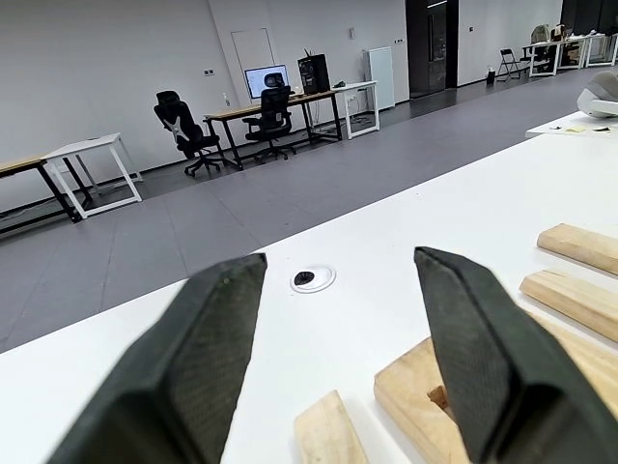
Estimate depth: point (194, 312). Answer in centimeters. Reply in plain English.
Looking through the camera, point (194, 312) is about 6.1 centimeters away.
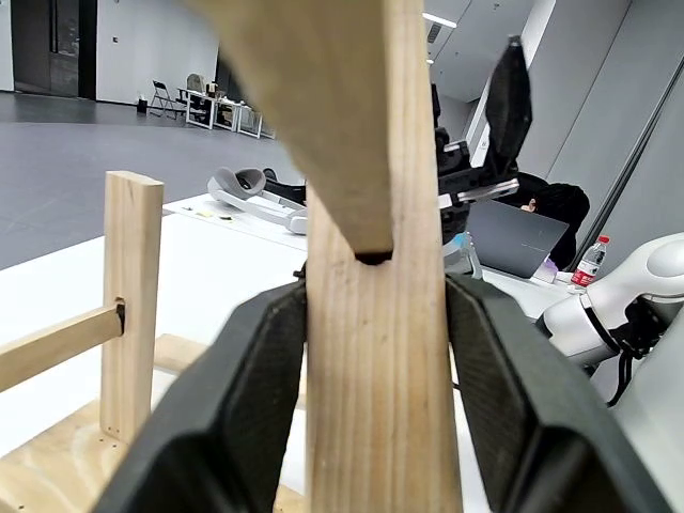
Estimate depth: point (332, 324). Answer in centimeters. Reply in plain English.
Looking through the camera, point (332, 324) is about 8.9 centimeters away.
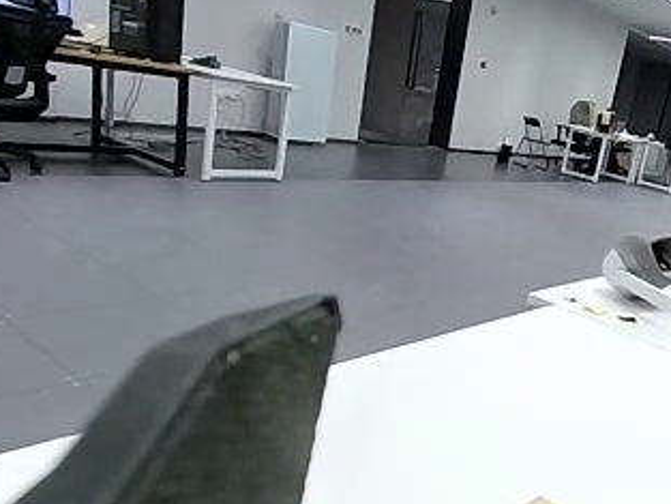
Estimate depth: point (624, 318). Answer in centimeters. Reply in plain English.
Looking through the camera, point (624, 318) is about 85.4 centimeters away.
